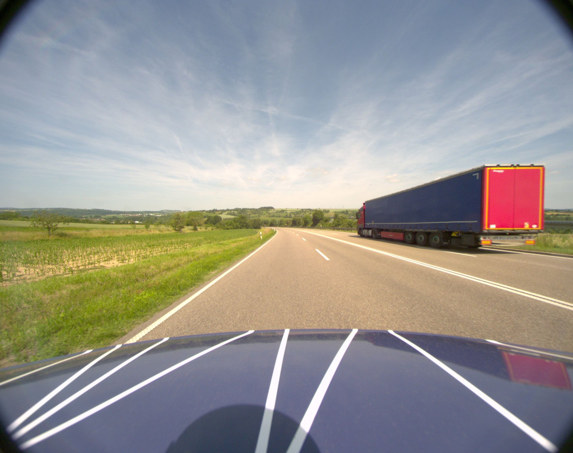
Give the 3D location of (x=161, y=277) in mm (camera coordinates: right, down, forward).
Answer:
(-4424, 1695, 7054)

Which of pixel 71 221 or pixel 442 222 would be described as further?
pixel 71 221

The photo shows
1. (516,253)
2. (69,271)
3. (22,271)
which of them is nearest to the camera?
(516,253)

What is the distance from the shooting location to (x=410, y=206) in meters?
14.1

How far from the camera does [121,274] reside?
7.30 meters

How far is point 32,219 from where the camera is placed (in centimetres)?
3048

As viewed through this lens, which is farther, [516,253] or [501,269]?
[516,253]

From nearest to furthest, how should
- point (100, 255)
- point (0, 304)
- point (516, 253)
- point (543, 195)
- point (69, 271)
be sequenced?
point (0, 304) → point (543, 195) → point (516, 253) → point (69, 271) → point (100, 255)

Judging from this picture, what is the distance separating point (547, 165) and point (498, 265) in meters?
3.68

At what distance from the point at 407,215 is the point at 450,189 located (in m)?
3.97

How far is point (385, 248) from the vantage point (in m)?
13.0

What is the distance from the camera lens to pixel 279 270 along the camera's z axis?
7.57m

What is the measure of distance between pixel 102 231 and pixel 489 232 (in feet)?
206

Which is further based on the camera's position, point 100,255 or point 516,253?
point 100,255

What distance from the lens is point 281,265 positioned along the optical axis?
27.8ft

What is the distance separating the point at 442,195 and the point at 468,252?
3.37 metres

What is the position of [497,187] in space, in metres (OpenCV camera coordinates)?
(8.55, -1.68, 8.20)

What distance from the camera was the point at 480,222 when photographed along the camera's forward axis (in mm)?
8945

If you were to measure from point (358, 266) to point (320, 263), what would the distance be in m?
1.65

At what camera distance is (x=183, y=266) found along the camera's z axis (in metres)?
9.11

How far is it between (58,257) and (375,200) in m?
25.1

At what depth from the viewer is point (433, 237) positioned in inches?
470

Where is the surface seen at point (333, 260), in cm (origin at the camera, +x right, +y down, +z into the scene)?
(215, 147, 939)
